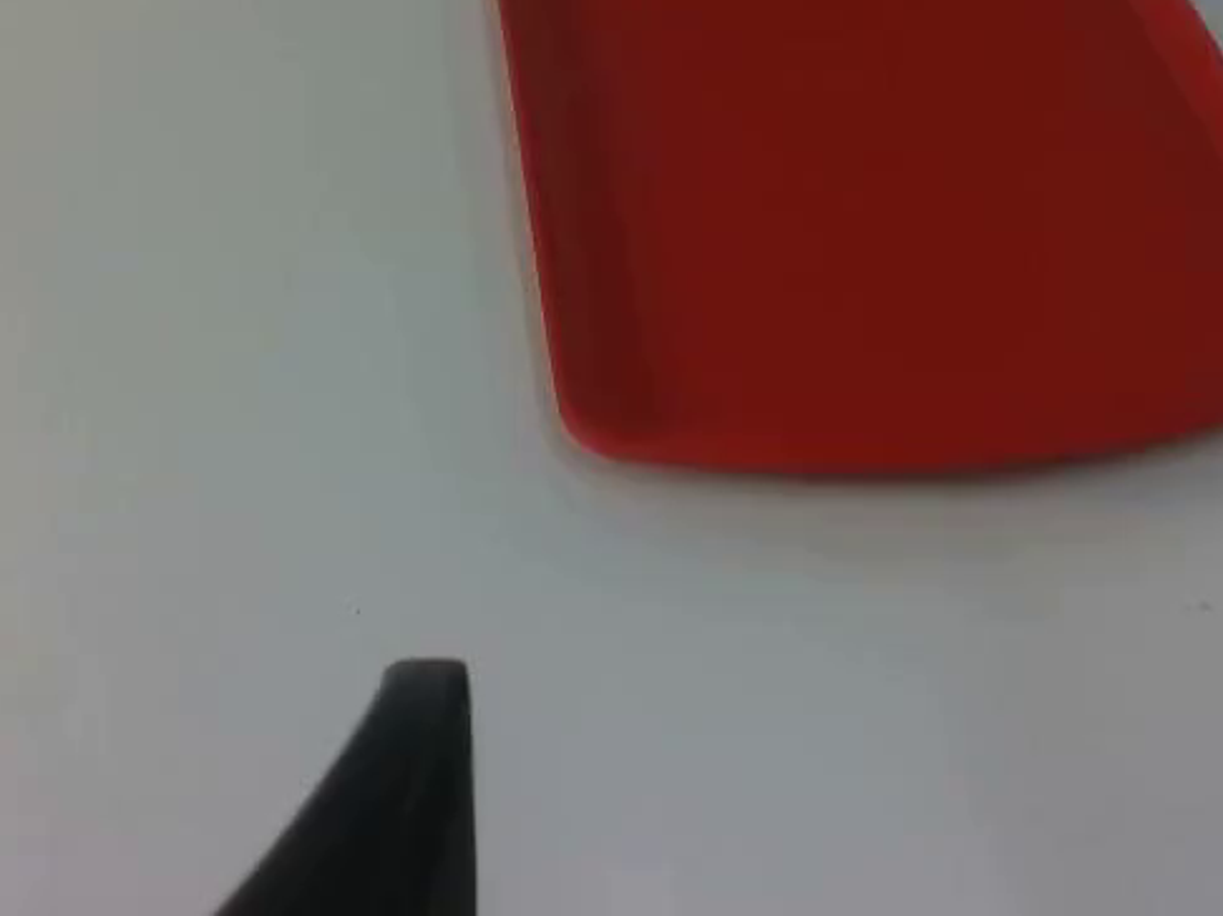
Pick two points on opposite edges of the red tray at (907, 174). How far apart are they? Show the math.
True span ≈ 25.6 cm
Opposite edges: (524, 156), (1221, 55)
Span in the image = √((1221 - 524)² + (156 - 55)²) = 704 px
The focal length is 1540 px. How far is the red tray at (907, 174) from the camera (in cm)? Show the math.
Depth = focal length · true span / span in the image = 1540 · 25.6 / 704 = 56.0 cm
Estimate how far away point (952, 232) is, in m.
0.529
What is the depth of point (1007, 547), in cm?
45.4
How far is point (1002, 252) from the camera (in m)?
0.522
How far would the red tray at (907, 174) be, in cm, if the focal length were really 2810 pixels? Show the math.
Depth = focal length · true span / span in the image = 2810 · 25.6 / 704 = 102.2 cm
